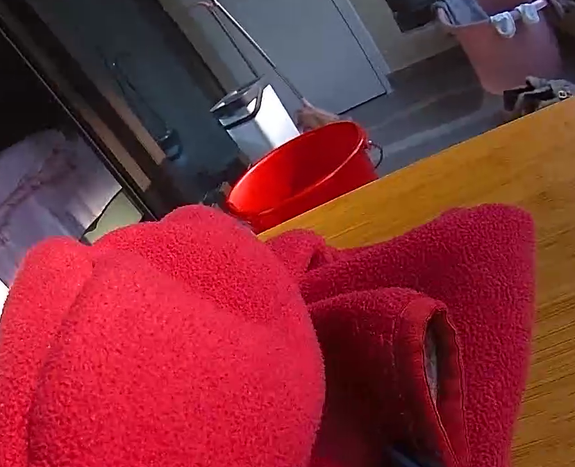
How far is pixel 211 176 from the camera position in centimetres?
219.1

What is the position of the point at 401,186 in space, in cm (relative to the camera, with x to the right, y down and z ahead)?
(7.9, -3.4, 35.4)

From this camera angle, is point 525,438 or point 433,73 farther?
point 433,73

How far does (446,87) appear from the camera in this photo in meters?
1.981

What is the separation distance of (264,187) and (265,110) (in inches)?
28.86

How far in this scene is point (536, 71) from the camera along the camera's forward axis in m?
1.532

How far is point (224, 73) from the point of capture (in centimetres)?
238.6

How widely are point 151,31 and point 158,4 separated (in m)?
0.137

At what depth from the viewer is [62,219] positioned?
6.508 ft

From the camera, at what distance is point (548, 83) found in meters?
1.377

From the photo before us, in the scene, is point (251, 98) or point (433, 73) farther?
point (433, 73)

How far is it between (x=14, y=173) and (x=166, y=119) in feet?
2.594

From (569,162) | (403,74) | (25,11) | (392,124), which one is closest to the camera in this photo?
(569,162)

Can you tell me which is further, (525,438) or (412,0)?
(412,0)

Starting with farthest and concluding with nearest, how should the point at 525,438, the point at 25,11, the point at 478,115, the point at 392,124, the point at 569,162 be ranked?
the point at 392,124
the point at 478,115
the point at 25,11
the point at 569,162
the point at 525,438

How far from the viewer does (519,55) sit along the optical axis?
4.954 ft

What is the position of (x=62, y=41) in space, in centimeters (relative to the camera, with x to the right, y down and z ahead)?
(-65.9, -62.3, 143.3)

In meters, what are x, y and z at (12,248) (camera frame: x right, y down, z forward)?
(-0.978, 0.027, 1.692)

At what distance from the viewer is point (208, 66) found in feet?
7.822

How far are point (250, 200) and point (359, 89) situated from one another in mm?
1363

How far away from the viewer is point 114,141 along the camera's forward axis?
5.150 feet

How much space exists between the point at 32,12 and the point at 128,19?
91.4 centimetres

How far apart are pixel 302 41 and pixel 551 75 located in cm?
113.2
